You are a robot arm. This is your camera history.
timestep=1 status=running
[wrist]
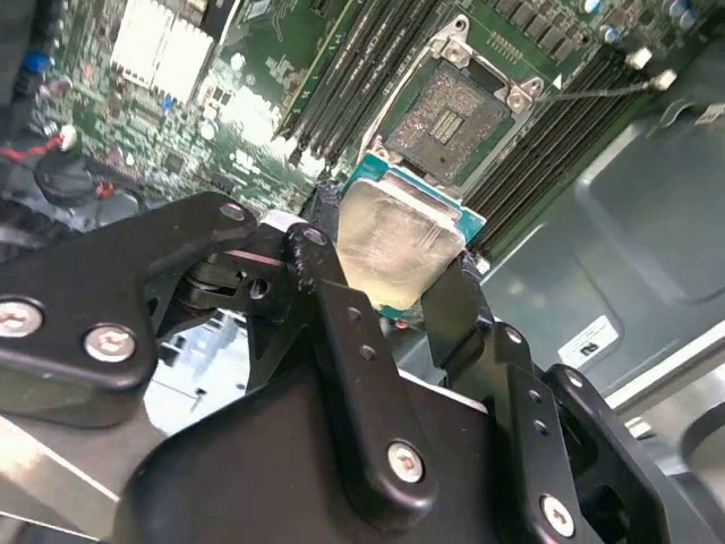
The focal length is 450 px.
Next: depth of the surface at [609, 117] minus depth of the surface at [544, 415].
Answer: Around 0.174 m, I think.
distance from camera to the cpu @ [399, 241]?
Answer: It's about 0.144 m away.
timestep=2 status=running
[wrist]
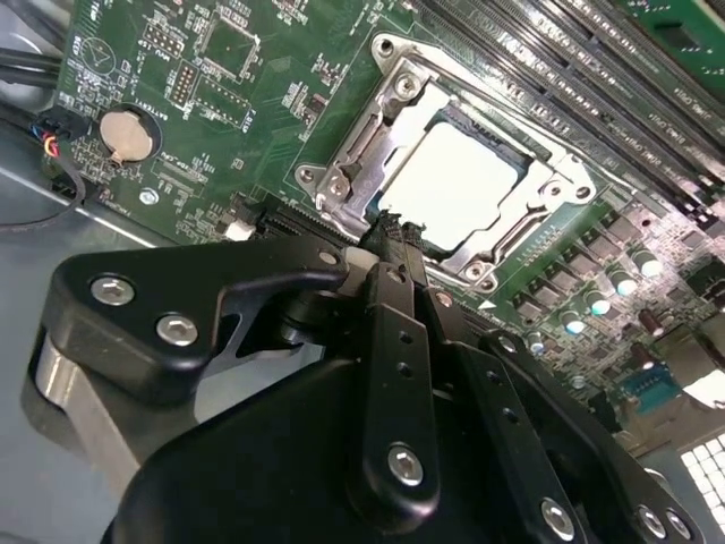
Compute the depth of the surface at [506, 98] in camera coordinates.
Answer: Roughly 0.156 m from the viewpoint.
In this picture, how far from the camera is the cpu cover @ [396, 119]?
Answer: Estimated at 0.158 m.
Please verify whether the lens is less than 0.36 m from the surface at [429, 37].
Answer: yes
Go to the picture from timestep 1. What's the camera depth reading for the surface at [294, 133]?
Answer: Approximately 0.271 m.
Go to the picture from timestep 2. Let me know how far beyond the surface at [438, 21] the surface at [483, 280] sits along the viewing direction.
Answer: The surface at [483, 280] is farther by 0.057 m.
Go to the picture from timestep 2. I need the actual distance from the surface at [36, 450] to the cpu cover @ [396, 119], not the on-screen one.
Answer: 0.148 m or so.
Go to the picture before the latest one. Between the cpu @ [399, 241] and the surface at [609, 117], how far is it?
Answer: ~0.197 m
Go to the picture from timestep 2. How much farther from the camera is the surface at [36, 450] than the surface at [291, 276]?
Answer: Depth difference is 0.021 m.
